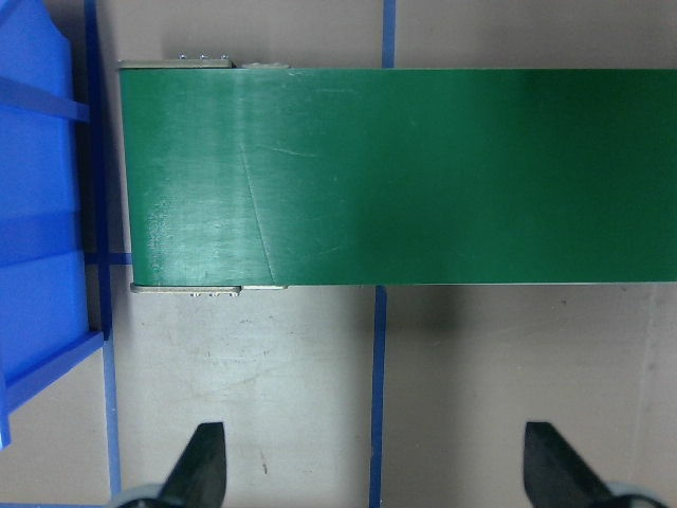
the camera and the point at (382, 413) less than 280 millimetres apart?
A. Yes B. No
B
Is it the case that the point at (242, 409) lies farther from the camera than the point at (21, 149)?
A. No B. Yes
B
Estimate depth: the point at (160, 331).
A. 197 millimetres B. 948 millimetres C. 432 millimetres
C
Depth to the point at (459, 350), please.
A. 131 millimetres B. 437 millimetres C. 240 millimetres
B
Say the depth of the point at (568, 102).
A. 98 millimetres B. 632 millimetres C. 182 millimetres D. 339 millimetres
D
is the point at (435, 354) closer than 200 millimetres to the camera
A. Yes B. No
B
